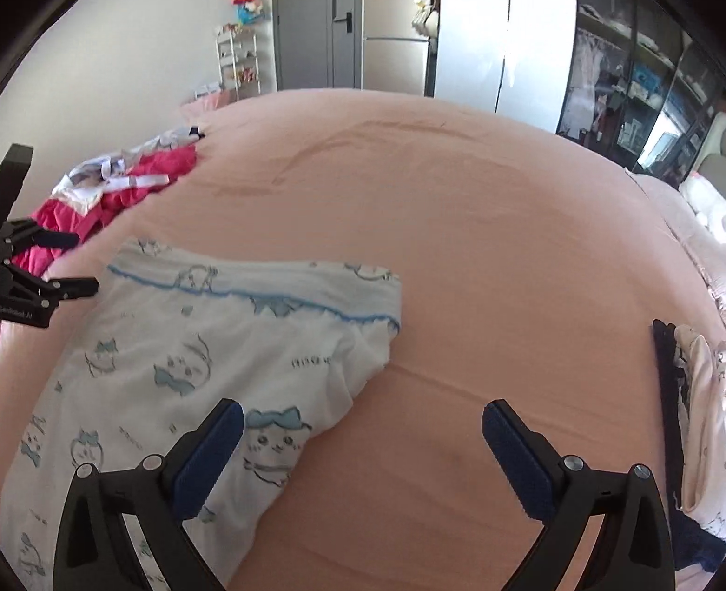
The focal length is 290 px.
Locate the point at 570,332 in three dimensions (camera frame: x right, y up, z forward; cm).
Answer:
(14.0, -2.2, 15.9)

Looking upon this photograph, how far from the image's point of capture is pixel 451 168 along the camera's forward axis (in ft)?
1.091

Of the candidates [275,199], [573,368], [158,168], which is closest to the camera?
[573,368]

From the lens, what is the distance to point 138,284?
0.173 meters

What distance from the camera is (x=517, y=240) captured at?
0.745 feet

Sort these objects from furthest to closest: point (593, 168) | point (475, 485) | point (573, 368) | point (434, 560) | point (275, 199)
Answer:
point (593, 168) → point (275, 199) → point (573, 368) → point (475, 485) → point (434, 560)

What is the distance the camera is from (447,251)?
0.211 metres

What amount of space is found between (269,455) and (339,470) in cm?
3.2

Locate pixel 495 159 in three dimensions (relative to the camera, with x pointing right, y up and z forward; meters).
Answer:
(0.203, 0.214, 0.381)

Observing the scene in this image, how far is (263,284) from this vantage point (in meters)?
0.153

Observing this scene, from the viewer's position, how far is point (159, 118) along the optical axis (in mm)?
1407

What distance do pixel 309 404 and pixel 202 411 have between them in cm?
5.6

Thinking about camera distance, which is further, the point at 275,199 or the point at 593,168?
the point at 593,168

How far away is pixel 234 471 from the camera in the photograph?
9.0 centimetres

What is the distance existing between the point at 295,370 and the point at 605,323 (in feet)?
0.719

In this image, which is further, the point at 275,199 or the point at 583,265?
the point at 275,199

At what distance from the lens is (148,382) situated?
0.401 feet

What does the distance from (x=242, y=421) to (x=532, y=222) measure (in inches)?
11.68

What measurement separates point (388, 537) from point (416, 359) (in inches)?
3.54

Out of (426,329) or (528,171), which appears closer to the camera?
(426,329)

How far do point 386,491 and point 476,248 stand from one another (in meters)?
0.183

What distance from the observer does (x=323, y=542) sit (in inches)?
3.34

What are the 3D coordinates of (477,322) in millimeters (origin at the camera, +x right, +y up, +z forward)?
(69, -16, 164)
